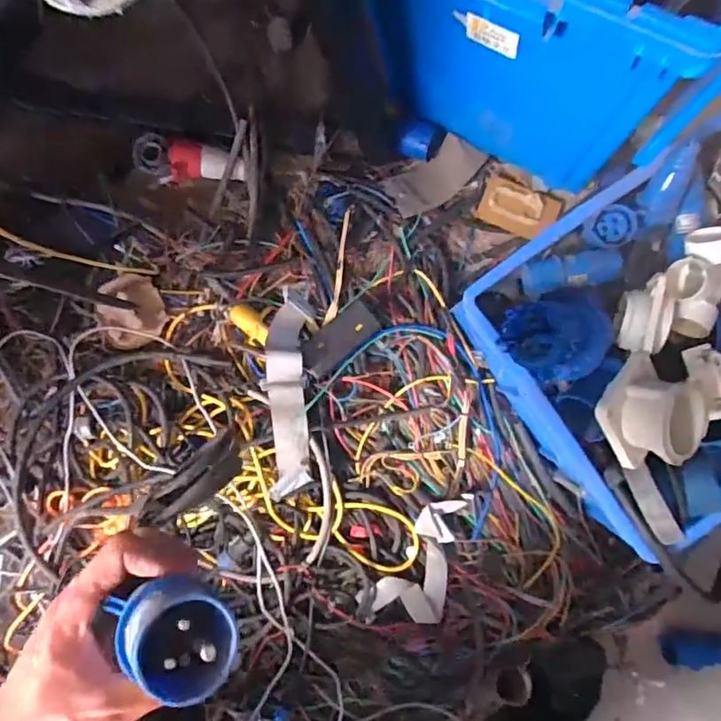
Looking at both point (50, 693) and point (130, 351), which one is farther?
point (130, 351)

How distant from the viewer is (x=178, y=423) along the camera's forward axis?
2.663 ft

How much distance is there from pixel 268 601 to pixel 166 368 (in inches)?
15.86

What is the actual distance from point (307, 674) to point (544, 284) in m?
0.691

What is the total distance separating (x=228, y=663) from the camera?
238mm

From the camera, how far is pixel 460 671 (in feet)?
2.768

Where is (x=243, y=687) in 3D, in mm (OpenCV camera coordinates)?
(-187, 522, 859)

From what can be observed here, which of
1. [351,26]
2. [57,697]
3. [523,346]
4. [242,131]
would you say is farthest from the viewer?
[242,131]

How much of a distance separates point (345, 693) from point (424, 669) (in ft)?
0.437

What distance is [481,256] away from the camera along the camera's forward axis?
89.4 centimetres

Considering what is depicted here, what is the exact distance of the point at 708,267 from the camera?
634 millimetres

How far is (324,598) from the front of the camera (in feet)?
2.768

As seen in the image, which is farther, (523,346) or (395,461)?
(395,461)

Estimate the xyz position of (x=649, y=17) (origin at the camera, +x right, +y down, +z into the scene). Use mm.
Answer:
(227, -269, 422)

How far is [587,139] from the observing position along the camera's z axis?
0.660 meters

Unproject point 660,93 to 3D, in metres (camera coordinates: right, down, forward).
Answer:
(0.291, -0.259, 0.523)

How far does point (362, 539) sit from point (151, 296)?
0.505m

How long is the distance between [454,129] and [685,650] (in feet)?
3.216

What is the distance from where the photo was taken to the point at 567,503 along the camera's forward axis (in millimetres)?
840

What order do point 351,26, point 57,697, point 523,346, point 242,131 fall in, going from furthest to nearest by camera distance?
point 242,131, point 351,26, point 523,346, point 57,697

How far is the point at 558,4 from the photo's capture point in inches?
17.71

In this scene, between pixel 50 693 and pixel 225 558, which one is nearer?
pixel 50 693

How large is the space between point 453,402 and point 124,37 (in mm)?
772
